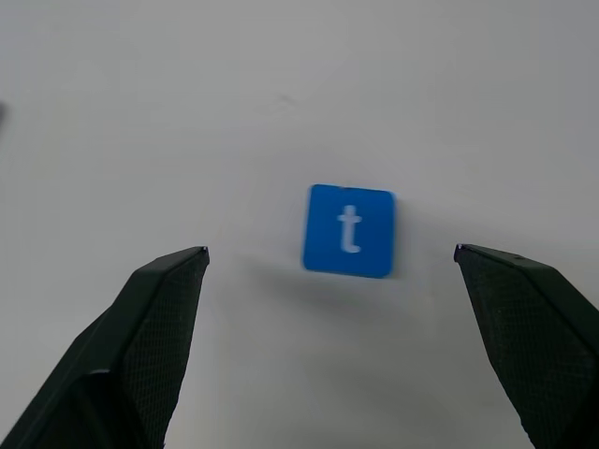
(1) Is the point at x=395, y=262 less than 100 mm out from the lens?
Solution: no
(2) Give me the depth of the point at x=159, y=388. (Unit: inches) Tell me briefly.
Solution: From the lens, the point at x=159, y=388 is about 2.7 in away.
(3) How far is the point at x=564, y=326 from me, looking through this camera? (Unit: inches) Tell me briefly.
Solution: The camera is separated from the point at x=564, y=326 by 2.4 in.
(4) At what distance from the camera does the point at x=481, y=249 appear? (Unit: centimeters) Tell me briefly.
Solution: In this image, the depth of the point at x=481, y=249 is roughly 9.7 cm.
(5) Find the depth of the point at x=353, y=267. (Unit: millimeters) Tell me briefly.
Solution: The depth of the point at x=353, y=267 is 134 mm.
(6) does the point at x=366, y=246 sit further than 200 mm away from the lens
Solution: no
